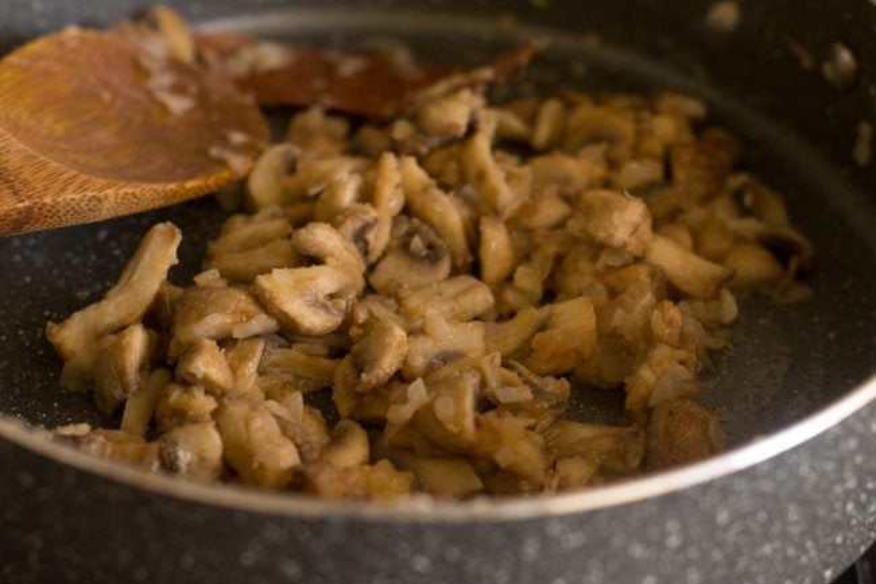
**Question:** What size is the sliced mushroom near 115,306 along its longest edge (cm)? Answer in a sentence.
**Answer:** The maximum extent of the sliced mushroom near 115,306 is roughly 4.4 cm.

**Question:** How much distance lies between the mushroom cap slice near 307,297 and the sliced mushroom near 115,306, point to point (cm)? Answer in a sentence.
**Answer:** As the crow flies, the mushroom cap slice near 307,297 to the sliced mushroom near 115,306 is 4.5 cm.

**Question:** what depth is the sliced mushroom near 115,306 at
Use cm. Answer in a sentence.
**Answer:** From the lens, the sliced mushroom near 115,306 is about 42.2 cm away.

